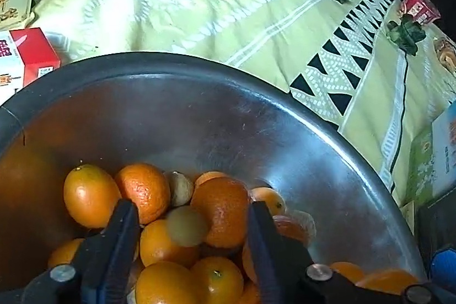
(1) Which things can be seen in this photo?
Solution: There are orange fruits and small brownish fruits in a large metal bowl, a patterned cloth, some boxes and the gripper's dark fingers.
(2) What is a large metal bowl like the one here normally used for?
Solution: It is normally used for holding, mixing or washing food.
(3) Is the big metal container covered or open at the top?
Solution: It is open at the top.
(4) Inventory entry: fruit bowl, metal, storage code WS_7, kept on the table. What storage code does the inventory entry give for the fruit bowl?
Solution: WS_7
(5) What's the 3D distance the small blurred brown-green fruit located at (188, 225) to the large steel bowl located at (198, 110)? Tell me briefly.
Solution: Close to 10.1cm.
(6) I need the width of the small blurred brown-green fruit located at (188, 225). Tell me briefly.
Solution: Just about 2.0cm.
